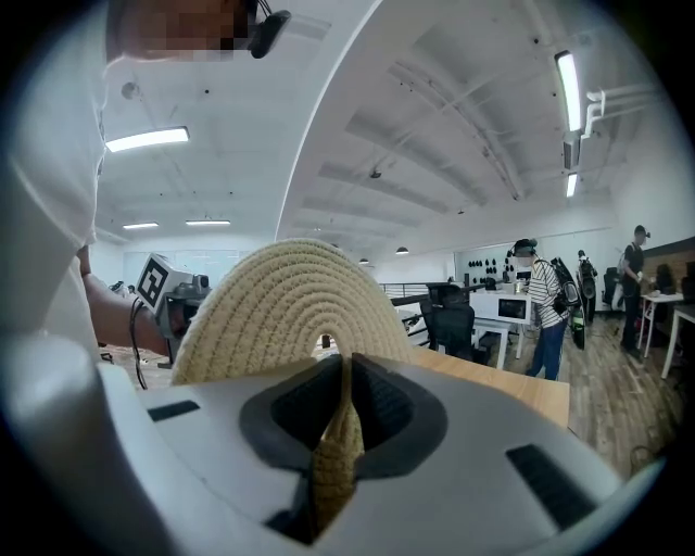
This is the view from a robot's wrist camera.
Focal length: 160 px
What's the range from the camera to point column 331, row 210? 4.94 metres
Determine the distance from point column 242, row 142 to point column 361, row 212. 3.84 metres
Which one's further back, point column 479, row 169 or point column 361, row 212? point column 361, row 212
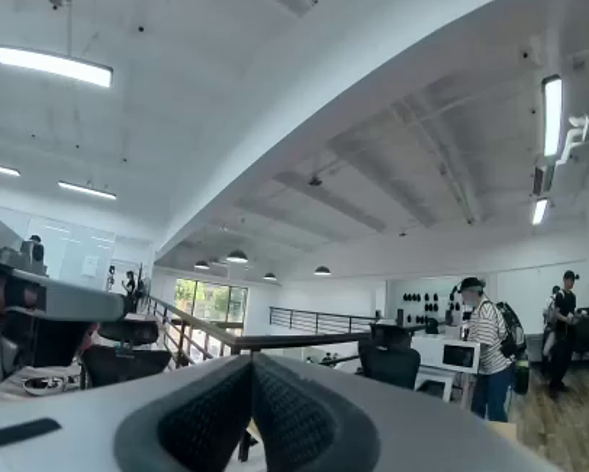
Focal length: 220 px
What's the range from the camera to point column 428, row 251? 5.91 metres
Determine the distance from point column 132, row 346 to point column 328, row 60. 1.89 metres
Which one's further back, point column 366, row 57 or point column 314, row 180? point column 314, row 180
